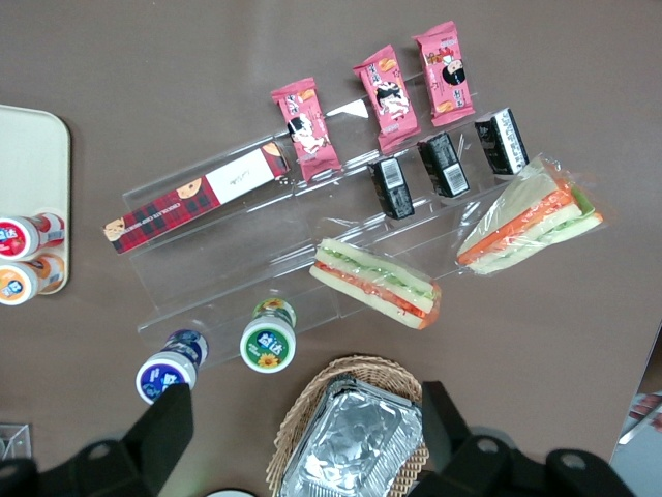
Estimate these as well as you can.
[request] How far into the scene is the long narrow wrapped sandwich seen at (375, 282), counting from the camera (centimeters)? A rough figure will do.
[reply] 40 centimeters.
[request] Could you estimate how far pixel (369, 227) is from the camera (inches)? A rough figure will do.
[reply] 24 inches.
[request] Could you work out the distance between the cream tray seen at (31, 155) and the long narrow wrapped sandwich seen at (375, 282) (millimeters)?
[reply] 527 millimeters.
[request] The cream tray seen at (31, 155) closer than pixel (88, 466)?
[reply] No.
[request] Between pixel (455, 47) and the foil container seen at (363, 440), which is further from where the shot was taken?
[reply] The foil container seen at (363, 440).
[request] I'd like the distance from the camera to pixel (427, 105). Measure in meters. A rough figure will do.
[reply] 0.57 meters.
